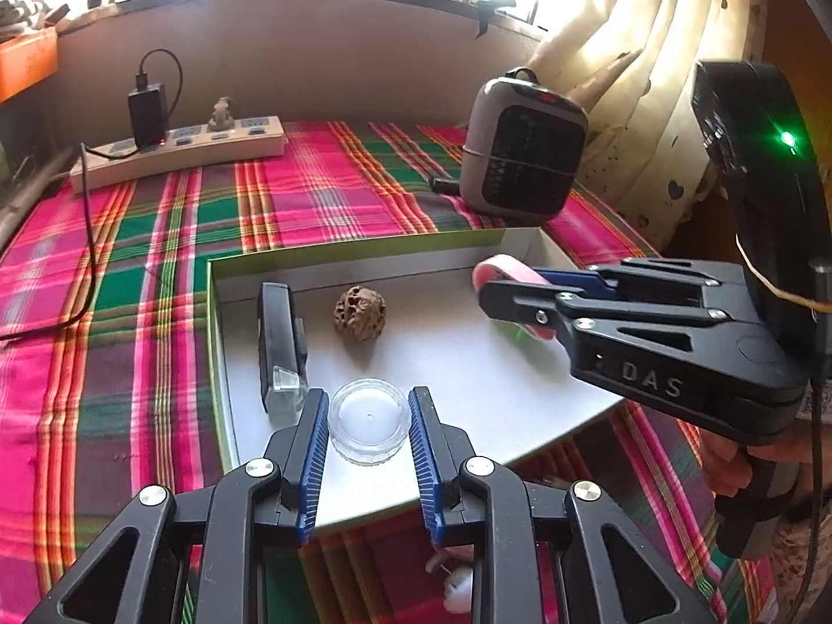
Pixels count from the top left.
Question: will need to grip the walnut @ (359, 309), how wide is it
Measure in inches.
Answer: Approximately 1 in.

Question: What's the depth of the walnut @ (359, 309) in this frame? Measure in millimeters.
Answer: Approximately 186 mm.

